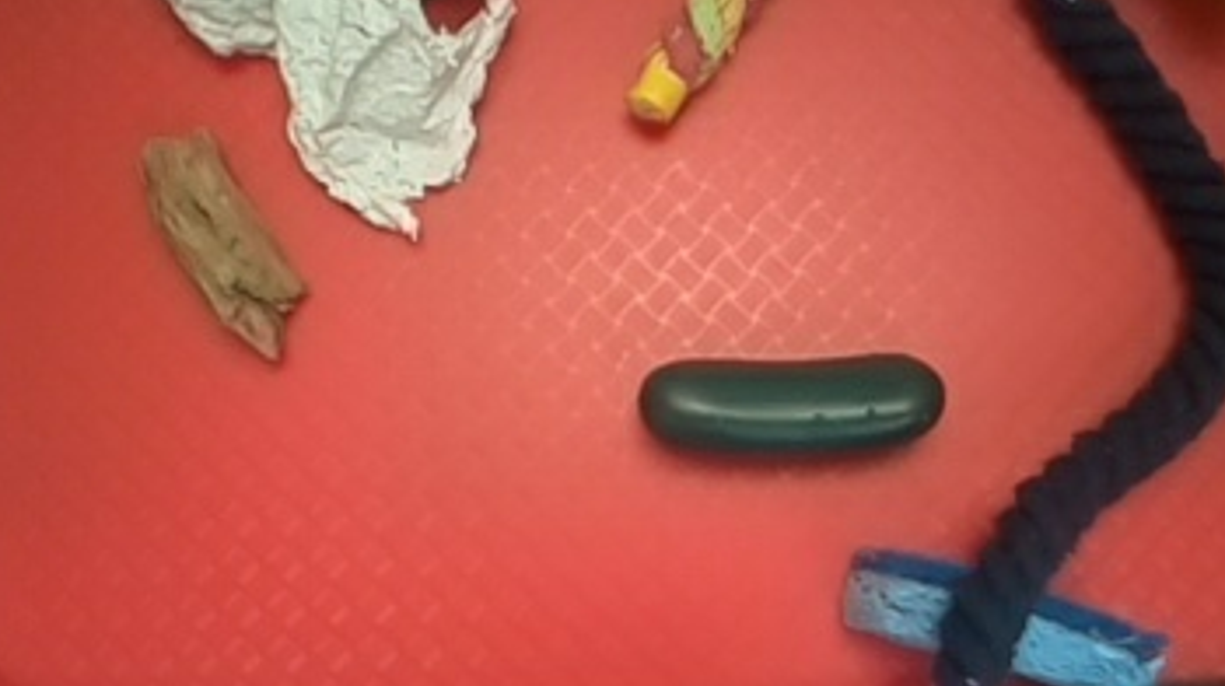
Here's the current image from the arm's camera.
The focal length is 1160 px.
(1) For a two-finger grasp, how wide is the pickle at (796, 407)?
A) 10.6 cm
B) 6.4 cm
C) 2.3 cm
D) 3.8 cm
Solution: C) 2.3 cm
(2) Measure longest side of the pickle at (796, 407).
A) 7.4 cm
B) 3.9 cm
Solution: A) 7.4 cm
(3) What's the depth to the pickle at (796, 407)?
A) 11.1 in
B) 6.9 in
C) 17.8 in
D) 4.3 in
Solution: A) 11.1 in
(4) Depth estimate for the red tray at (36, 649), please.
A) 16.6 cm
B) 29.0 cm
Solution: B) 29.0 cm
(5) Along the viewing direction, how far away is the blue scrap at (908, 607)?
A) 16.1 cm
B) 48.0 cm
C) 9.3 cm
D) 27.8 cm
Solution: D) 27.8 cm
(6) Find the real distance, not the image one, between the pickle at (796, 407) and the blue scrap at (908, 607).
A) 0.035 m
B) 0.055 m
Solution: B) 0.055 m
